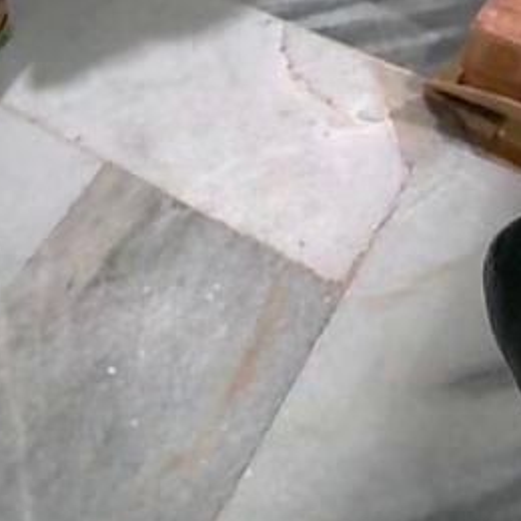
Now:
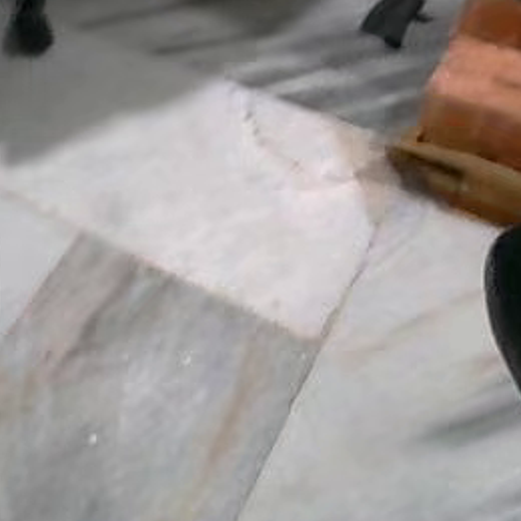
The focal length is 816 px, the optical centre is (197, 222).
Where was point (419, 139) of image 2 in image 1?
[459, 80]
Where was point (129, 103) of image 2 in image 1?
[160, 30]
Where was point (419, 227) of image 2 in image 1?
[454, 172]
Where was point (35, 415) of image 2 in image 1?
[54, 344]
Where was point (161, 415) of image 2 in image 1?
[181, 350]
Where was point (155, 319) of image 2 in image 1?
[178, 253]
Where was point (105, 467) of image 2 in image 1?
[123, 399]
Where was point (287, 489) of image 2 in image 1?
[304, 430]
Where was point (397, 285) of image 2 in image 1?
[427, 230]
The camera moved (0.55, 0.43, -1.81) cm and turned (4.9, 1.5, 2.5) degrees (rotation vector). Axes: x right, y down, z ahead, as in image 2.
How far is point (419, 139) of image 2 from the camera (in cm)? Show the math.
In image 1: (459, 80)
Lens distortion: small
Corrected for the turn = (459, 80) rotated by (-4.9, -1.5, -2.5) degrees = (428, 141)
Parallax in x = 428 - 419 = 9 px, too small to triangulate
Depth by eye ≈ 91.7 cm
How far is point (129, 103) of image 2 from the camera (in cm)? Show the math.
In image 1: (160, 30)
Lens distortion: small
Corrected for the turn = (160, 30) rotated by (-4.9, -1.5, -2.5) degrees = (133, 104)
Parallax in x = 133 - 129 = 4 px, too small to triangulate
Depth by eye ≈ 104.9 cm
